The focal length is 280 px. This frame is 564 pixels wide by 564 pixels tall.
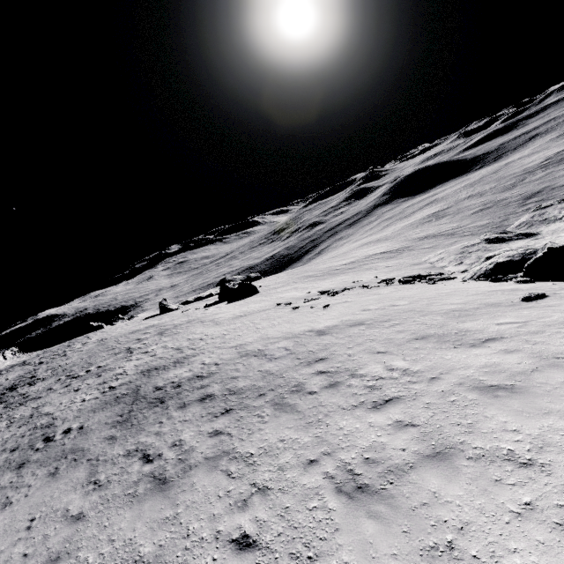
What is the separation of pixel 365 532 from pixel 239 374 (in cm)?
882

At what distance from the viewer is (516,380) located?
6.85 m

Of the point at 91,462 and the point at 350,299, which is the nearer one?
the point at 91,462

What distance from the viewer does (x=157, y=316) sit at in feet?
141

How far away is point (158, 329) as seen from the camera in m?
30.7

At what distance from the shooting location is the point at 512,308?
11195 millimetres

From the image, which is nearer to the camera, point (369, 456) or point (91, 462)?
point (369, 456)

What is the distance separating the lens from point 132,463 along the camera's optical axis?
935 centimetres

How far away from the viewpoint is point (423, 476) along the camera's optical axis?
209 inches

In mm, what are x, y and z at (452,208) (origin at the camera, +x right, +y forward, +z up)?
(41346, 68375, 17842)

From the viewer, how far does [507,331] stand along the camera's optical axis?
9.33 meters

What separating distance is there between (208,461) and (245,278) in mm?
63248

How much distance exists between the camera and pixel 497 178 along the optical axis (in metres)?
75.8

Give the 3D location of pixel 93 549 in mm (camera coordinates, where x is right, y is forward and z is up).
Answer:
(-4438, 6652, -6309)

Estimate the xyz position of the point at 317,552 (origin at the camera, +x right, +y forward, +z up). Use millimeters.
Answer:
(599, 4730, -4531)

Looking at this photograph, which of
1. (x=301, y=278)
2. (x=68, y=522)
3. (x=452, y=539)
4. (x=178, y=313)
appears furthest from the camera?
(x=301, y=278)

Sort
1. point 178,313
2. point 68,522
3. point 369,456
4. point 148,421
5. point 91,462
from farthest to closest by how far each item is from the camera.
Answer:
point 178,313
point 148,421
point 91,462
point 68,522
point 369,456

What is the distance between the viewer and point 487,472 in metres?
4.93

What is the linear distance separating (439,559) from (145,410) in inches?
491

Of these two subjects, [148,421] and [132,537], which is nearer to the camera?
[132,537]

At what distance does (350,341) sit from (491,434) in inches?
277

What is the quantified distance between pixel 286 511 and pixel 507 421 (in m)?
4.85

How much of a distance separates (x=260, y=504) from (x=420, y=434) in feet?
12.5
